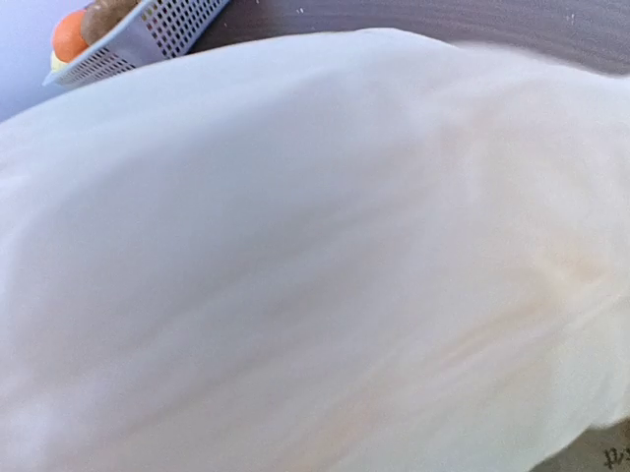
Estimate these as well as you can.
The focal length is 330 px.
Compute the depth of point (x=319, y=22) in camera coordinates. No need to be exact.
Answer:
approximately 0.29m
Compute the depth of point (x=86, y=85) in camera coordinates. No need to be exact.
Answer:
approximately 0.36m
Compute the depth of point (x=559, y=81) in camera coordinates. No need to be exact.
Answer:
approximately 0.17m
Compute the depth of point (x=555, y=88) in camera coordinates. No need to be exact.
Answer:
approximately 0.17m
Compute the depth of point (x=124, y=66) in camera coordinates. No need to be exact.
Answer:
approximately 0.31m
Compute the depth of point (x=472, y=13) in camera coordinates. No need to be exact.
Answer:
approximately 0.22m
